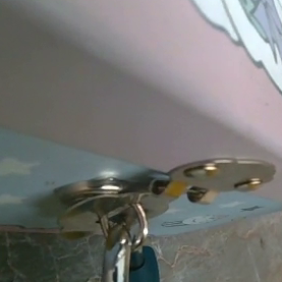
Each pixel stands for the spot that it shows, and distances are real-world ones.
The vector from pixel (263, 239) to pixel (55, 240) has a length of 156mm.
The actual distance between pixel (197, 254) and pixel (278, 247) is close to 104mm.
Of pixel (218, 158) and pixel (31, 271), the more remote from the camera is pixel (31, 271).
